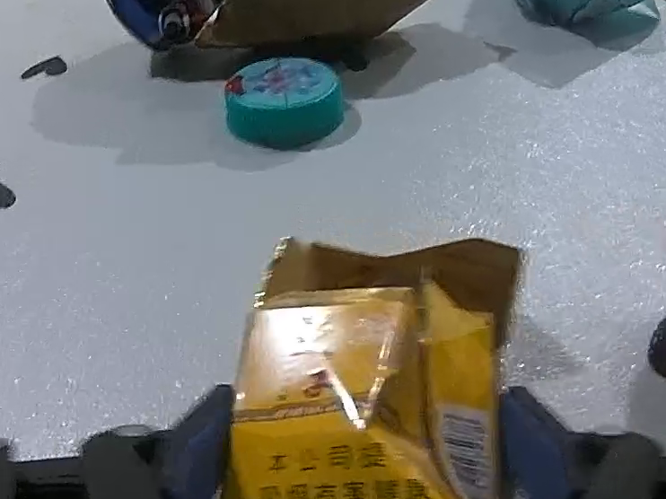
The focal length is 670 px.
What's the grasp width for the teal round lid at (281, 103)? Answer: Around 4.7 cm.
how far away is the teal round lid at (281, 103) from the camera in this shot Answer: Around 25.5 cm.
